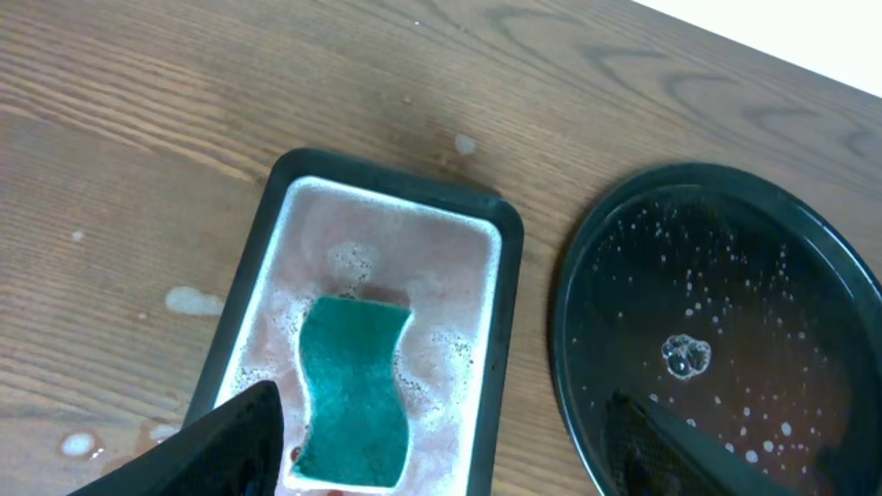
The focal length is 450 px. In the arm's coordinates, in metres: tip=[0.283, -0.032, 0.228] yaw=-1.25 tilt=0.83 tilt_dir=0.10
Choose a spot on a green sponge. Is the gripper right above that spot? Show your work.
Green sponge: at (356, 393)
Going straight down, the gripper lands at: (363, 407)
Offset right in the picture ≈ -0.005 m
Offset up in the picture ≈ 0.009 m
Picture right, in the arm's axes = (cos(yaw), sin(yaw)) = (cos(-1.25), sin(-1.25)) = (0.315, -0.949)
Picture up, in the arm's axes = (-sin(yaw), cos(yaw)) = (0.949, 0.315)
Move = offset right · picture right + offset up · picture up = -0.005 · (0.315, -0.949) + 0.009 · (0.949, 0.315) = (0.007, 0.008) m
Goal = tip + move = (0.283, -0.032) + (0.007, 0.008) = (0.290, -0.024) m
Length of the move = √(0.007² + 0.008²) = 0.011 m
Lined up (within 0.02 m)? 0.011 < 0.02, so yes
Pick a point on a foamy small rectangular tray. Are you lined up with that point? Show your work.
Foamy small rectangular tray: at (401, 177)
Going straight down, the gripper lands at: (363, 407)
Offset right in the picture ≈ 0.016 m
Offset up in the picture ≈ 0.166 m
Picture right, in the arm's axes = (cos(yaw), sin(yaw)) = (cos(-1.25), sin(-1.25)) = (0.315, -0.949)
Picture up, in the arm's axes = (-sin(yaw), cos(yaw)) = (0.949, 0.315)
Move = offset right · picture right + offset up · picture up = 0.016 · (0.315, -0.949) + 0.166 · (0.949, 0.315) = (0.163, 0.037) m
Goal = tip + move = (0.283, -0.032) + (0.163, 0.037) = (0.446, 0.005) m
Length of the move = √(0.163² + 0.037²) = 0.167 m
Lined up (within 0.02 m)? 0.167 ≥ 0.02, so no
